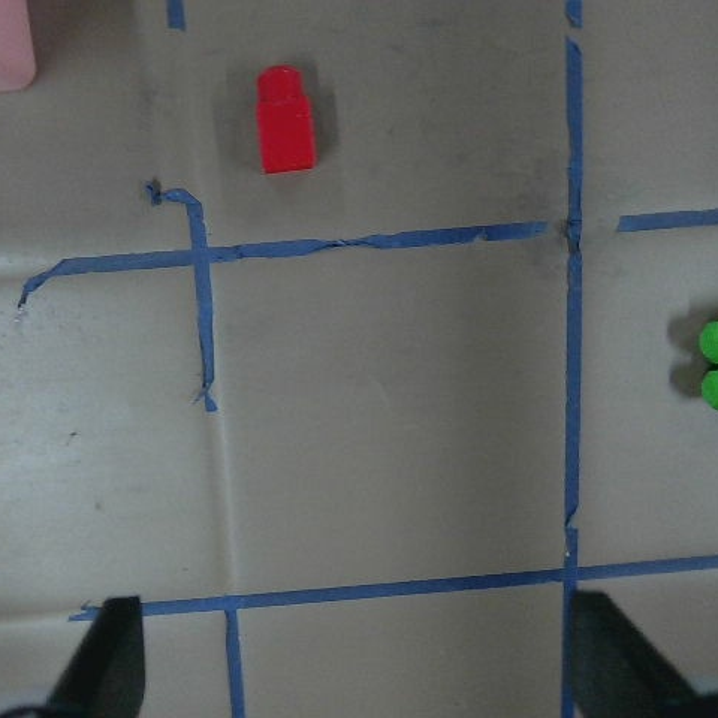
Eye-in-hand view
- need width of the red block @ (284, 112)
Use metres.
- 0.031 m
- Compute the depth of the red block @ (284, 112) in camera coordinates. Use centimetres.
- 39.6 cm
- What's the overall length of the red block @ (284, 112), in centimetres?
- 6.1 cm
